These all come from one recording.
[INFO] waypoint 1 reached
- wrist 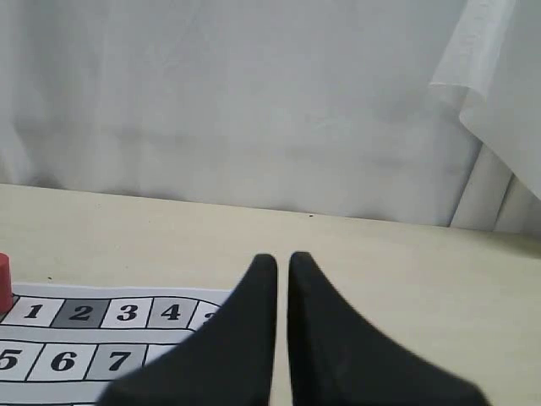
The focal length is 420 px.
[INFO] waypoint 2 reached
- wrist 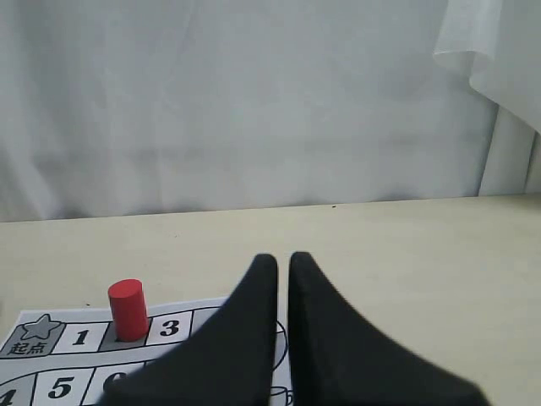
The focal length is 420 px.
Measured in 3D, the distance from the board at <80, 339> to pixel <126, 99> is 361 millimetres.
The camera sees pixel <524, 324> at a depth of 441 millimetres.
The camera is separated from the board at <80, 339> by 443 millimetres.
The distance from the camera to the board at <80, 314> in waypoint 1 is 434 millimetres.
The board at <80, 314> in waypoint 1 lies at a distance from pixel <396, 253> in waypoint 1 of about 453 millimetres.
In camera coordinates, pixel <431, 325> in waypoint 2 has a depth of 445 millimetres.
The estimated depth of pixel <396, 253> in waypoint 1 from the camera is 655 millimetres.
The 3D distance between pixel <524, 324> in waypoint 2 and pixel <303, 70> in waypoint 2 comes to 441 millimetres.
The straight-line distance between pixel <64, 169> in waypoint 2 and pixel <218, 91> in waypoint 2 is 287 millimetres.
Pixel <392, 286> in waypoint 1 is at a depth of 562 millimetres.
